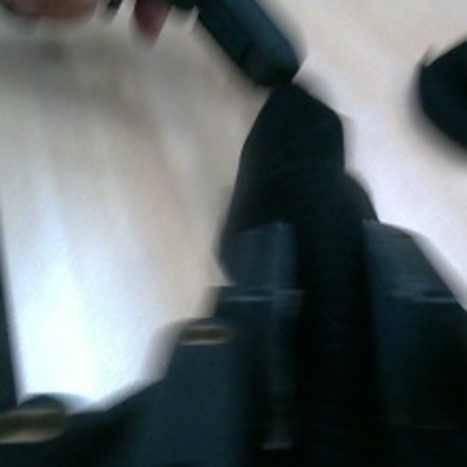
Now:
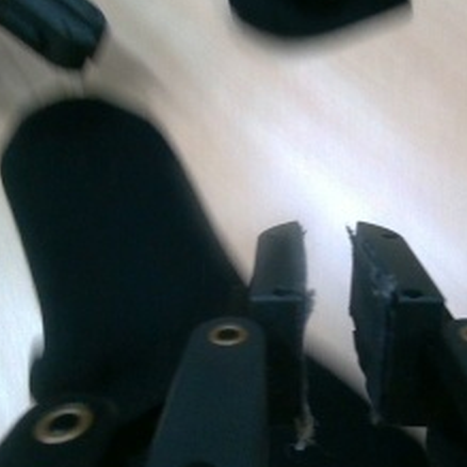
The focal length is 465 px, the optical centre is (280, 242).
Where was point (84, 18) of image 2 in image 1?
moved
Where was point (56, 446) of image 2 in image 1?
on the gripper
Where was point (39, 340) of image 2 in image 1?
hidden
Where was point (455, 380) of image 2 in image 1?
on the gripper
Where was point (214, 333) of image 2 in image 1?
on the gripper
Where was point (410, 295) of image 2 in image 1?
on the gripper
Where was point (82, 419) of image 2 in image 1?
on the gripper
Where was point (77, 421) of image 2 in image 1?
on the gripper
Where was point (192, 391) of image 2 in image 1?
on the gripper
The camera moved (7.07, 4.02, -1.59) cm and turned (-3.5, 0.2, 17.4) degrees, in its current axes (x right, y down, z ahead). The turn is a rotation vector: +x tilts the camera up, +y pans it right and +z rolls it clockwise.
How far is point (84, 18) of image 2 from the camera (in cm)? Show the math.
Match in image 1: it moved, so can't triangulate
Depth by eye ≈ 20.3 cm
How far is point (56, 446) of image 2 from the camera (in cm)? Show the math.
Match in image 1: it moves with the camera, so can't triangulate
Depth by eye ≈ 5.6 cm
